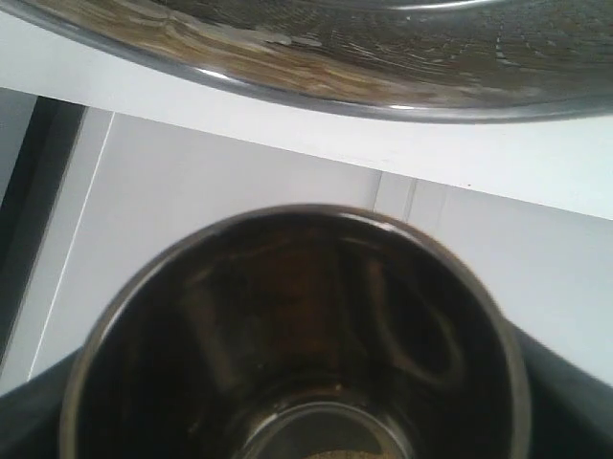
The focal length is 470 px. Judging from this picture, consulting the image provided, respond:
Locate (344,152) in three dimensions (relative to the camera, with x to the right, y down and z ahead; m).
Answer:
(0.034, -0.048, 0.407)

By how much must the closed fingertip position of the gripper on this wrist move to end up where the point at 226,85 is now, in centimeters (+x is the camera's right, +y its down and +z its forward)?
(-2.9, -7.5, 4.5)

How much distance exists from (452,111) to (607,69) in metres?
0.042

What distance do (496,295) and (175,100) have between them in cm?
65.5

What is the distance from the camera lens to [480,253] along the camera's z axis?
2.700ft

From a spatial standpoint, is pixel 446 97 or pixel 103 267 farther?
pixel 103 267

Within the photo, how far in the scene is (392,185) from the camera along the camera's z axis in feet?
2.792

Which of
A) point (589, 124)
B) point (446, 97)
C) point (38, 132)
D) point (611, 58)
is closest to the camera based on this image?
point (611, 58)

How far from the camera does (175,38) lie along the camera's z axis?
15.9 cm

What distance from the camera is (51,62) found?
36.4cm

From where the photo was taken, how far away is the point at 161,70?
160 millimetres

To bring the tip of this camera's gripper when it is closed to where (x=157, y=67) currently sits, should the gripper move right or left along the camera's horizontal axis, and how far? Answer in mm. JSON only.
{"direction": "left", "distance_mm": 51}

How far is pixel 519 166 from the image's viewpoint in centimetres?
33.6

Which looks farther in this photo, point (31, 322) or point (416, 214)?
point (31, 322)

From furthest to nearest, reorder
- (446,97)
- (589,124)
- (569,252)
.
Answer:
(569,252), (589,124), (446,97)

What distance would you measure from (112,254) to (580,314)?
862mm

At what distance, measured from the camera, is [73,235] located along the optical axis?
0.956 metres

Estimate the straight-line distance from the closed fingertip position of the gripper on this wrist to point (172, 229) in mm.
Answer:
843

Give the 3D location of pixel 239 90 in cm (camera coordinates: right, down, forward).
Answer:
(-2.3, -4.1, 16.6)

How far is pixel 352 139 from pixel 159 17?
0.732 ft

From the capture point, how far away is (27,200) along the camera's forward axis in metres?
0.941

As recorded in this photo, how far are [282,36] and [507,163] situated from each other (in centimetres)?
22.6

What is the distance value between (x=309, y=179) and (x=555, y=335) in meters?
0.494

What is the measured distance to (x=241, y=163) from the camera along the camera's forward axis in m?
0.892

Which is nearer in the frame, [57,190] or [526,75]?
[526,75]

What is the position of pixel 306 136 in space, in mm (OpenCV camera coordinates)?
(2, -59, 387)

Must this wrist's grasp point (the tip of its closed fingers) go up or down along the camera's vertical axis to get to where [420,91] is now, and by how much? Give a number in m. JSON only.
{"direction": "up", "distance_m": 0.069}
